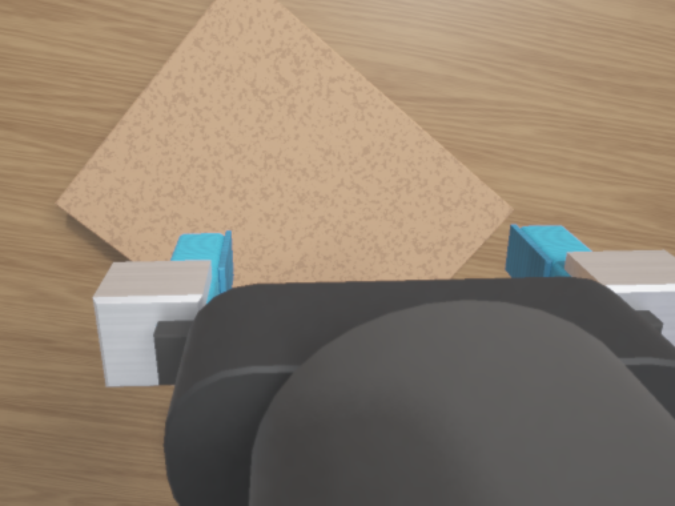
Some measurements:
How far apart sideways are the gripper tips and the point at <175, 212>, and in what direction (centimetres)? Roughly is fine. Best guess: 8 centimetres to the left.
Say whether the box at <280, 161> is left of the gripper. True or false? True.
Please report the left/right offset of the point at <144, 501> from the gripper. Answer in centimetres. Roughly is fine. That's 10 centimetres to the left.
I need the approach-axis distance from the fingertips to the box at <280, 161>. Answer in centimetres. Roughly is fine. That'd be 10 centimetres.
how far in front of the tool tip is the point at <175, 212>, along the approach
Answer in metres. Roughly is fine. Around 0.10 metres to go.
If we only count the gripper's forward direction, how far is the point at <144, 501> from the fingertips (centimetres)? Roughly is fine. Around 10 centimetres to go.
